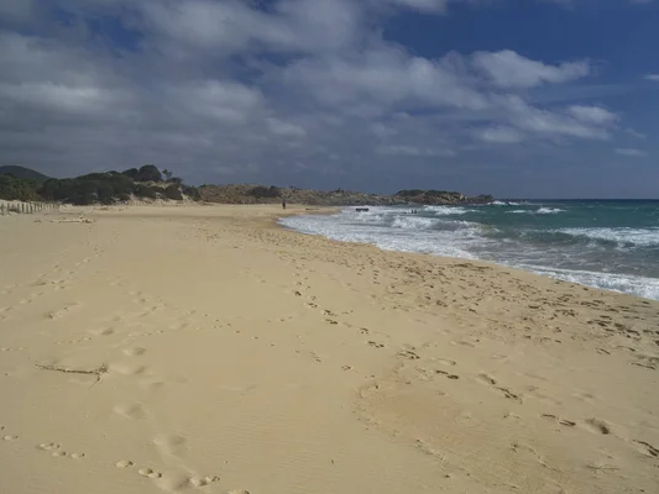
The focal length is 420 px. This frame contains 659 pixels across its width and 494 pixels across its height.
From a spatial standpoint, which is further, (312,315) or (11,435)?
(312,315)

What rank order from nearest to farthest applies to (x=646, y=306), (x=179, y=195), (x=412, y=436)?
(x=412, y=436)
(x=646, y=306)
(x=179, y=195)

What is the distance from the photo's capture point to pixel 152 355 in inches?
174

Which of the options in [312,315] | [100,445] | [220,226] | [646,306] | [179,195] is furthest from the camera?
[179,195]

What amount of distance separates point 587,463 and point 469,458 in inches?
36.4

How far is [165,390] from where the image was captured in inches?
145

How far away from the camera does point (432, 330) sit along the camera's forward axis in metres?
6.24

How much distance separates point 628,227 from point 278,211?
113ft

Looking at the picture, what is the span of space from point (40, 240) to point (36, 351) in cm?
1089

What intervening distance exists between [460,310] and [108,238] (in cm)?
1195

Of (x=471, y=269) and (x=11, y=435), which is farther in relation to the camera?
(x=471, y=269)

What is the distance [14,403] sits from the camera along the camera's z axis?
3.23 m

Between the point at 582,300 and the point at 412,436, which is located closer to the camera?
the point at 412,436

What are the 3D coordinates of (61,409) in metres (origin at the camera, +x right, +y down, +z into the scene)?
(-2.08, 1.26, 3.20)

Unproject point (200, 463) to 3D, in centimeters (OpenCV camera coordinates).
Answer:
(-84, 142, 272)

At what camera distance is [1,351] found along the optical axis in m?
4.26

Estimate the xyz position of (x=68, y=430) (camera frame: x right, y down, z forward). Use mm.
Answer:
(-1851, 1303, 2921)

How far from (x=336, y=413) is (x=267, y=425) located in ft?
2.11

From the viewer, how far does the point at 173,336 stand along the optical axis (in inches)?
199

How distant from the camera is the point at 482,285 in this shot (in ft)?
31.0

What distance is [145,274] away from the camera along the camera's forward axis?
324 inches

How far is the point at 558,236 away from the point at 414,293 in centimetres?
1623

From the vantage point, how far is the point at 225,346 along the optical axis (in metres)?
4.91
